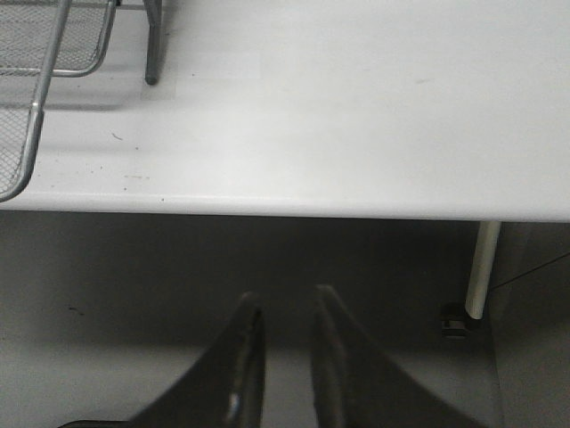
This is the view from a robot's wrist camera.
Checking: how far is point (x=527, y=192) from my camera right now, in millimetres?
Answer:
358
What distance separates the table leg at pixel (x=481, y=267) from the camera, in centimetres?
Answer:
83.7
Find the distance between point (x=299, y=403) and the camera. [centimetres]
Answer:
98.1
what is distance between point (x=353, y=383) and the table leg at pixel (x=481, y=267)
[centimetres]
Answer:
85.4
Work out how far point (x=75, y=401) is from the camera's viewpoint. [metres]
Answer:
0.987
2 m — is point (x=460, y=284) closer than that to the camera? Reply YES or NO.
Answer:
YES.
